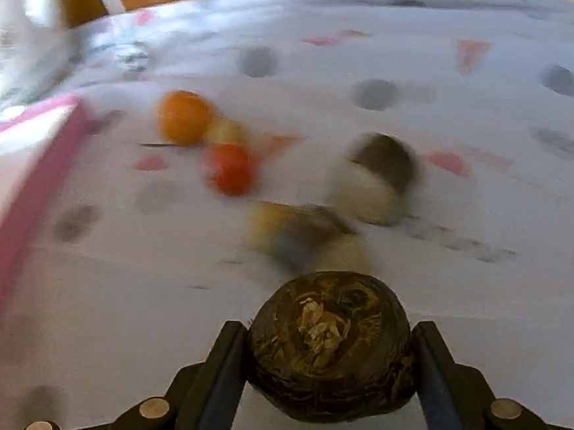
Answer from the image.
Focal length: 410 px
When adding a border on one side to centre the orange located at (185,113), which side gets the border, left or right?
left
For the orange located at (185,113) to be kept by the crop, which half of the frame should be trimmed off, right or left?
right
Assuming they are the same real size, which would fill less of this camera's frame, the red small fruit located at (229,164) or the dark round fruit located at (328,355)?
the red small fruit
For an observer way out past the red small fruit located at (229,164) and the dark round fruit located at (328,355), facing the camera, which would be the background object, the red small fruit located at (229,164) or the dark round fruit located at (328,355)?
the dark round fruit
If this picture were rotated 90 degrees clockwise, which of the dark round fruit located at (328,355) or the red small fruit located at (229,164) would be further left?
the dark round fruit
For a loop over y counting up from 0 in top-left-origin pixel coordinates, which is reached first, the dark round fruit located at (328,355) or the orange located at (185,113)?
the orange
